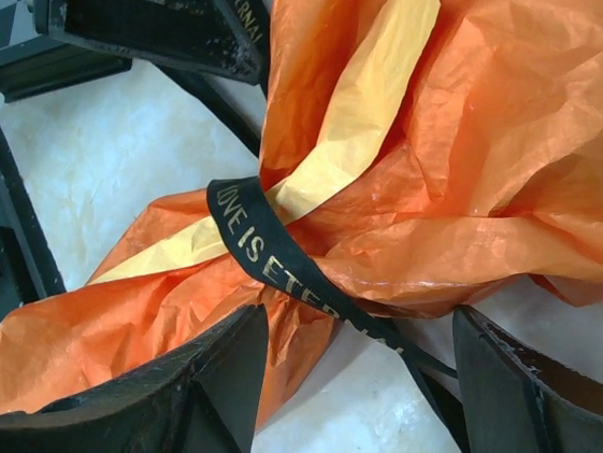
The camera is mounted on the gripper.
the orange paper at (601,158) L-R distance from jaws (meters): 0.057 to the right
